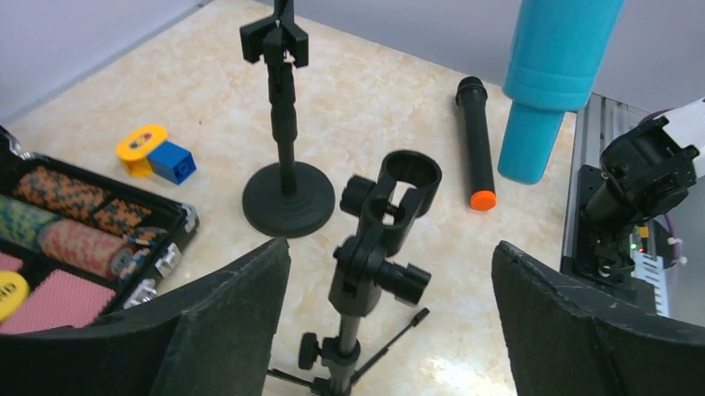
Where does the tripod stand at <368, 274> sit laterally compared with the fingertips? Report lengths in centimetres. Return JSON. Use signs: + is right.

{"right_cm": -0.7}

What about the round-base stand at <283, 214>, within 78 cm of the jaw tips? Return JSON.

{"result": true}

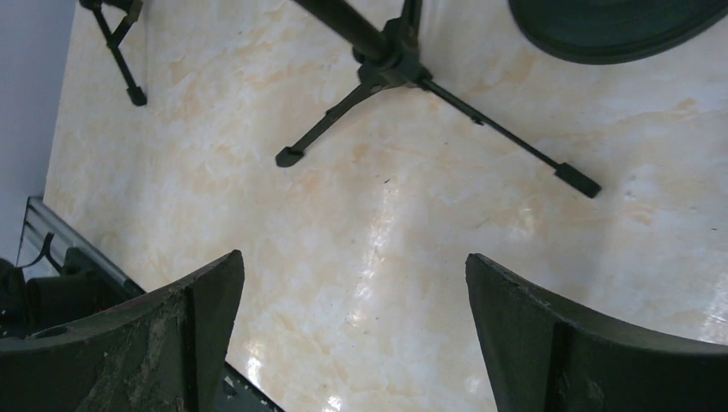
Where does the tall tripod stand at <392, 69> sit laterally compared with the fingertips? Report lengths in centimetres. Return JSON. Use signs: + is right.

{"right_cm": 2.0}

